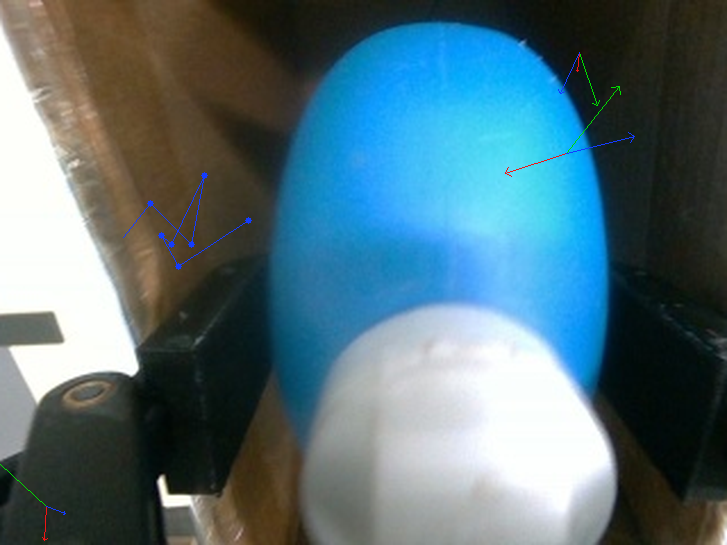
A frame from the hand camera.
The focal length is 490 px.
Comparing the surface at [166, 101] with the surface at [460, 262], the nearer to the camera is the surface at [460, 262].
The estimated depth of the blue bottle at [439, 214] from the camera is 6 cm.
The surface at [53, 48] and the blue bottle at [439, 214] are 5 cm apart.
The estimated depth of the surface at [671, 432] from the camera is 7 cm.
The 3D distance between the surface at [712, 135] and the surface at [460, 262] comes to 5 cm.
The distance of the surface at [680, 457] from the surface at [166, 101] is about 10 cm.
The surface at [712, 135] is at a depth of 8 cm.
